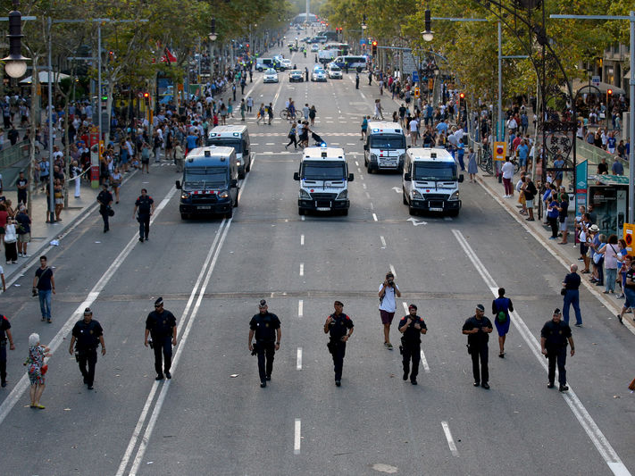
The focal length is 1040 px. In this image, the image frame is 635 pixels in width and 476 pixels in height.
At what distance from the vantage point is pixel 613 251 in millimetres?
24947

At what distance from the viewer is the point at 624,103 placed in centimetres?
6780

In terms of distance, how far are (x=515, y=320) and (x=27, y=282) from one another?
12823 mm

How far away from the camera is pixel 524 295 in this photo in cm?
2587

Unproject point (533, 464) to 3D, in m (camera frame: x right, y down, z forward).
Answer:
(3.08, 3.23, 14.80)

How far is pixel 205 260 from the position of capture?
98.2 ft

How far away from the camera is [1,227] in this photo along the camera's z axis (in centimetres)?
3033

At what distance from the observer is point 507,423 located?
16.6m

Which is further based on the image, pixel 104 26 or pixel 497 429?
pixel 104 26

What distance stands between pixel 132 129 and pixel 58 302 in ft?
100

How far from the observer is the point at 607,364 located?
20.0 metres

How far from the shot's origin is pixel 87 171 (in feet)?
146

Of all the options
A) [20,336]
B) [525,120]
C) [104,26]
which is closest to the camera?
[20,336]

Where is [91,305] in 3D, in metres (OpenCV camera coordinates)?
(-5.37, 1.61, 24.77)

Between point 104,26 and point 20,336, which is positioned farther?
point 104,26

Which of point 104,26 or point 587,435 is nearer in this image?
point 587,435

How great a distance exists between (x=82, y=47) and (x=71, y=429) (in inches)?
2131

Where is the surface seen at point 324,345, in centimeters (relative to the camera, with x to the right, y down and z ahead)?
(15, 218, 2117)

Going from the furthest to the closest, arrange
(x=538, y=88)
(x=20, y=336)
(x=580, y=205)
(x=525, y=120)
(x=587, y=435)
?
(x=525, y=120) > (x=538, y=88) > (x=580, y=205) > (x=20, y=336) > (x=587, y=435)

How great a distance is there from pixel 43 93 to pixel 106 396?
52752 millimetres

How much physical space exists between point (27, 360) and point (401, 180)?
30368 mm

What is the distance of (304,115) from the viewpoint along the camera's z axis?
226 ft

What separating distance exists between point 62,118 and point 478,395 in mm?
48106
